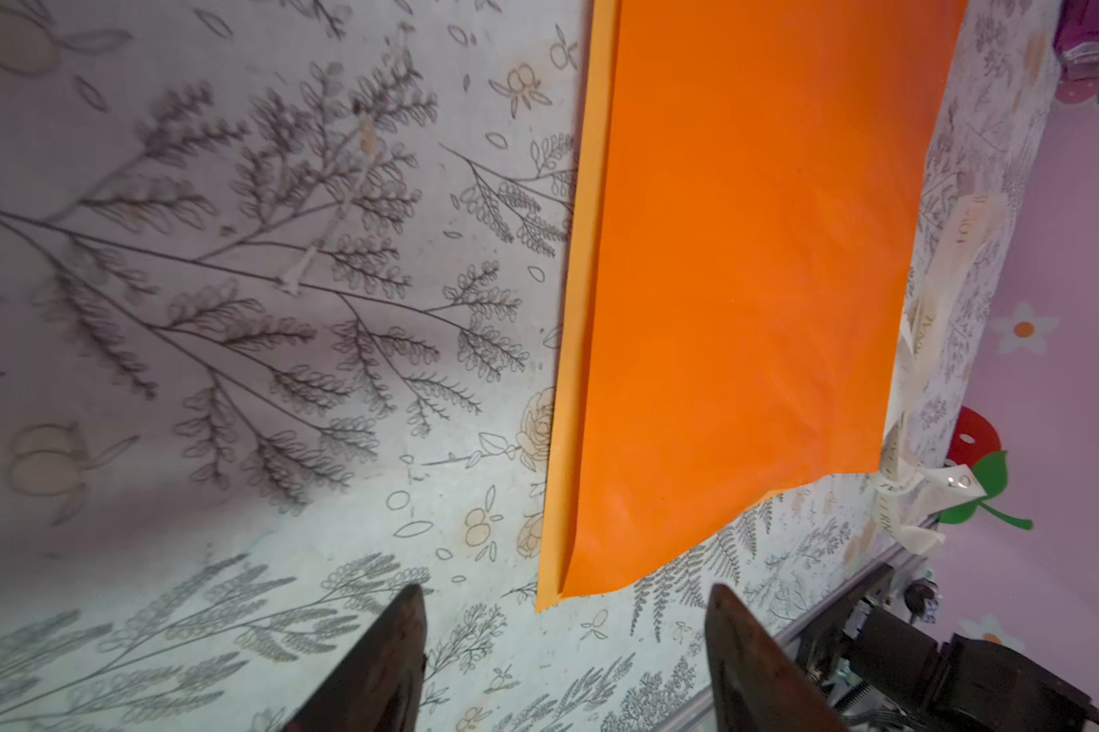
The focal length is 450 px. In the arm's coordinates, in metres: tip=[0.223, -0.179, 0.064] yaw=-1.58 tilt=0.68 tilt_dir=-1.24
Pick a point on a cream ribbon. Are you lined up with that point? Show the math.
Cream ribbon: at (975, 217)
Going straight down, the gripper lands at: (449, 487)
Error right in the picture ≈ 0.428 m
Error up in the picture ≈ 0.080 m
Picture right, in the arm's axes = (cos(yaw), sin(yaw)) = (cos(-1.58), sin(-1.58)) = (-0.009, -1.000)
Picture up, in the arm's axes = (-sin(yaw), cos(yaw)) = (1.000, -0.009)
Move = error right × picture right + error up × picture up = 0.428 × (-0.009, -1.000) + 0.080 × (1.000, -0.009) = (0.076, -0.429) m
Target = tip + move = (0.223, -0.179) + (0.076, -0.429) = (0.299, -0.608) m
Length of the move = √(0.076² + (-0.429)²) = 0.436 m
Lined up (within 0.02 m)? 0.436 ≥ 0.02, so no
